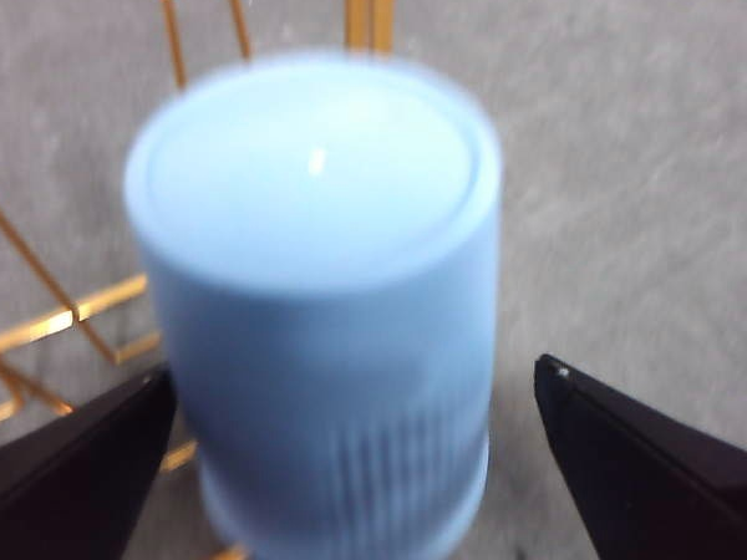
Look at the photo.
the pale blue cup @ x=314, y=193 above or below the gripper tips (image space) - above
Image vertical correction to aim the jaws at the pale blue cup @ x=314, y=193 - up
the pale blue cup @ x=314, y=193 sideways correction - 0.006 m left
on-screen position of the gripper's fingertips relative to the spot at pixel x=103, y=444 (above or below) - above
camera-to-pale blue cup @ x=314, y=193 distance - 0.083 m
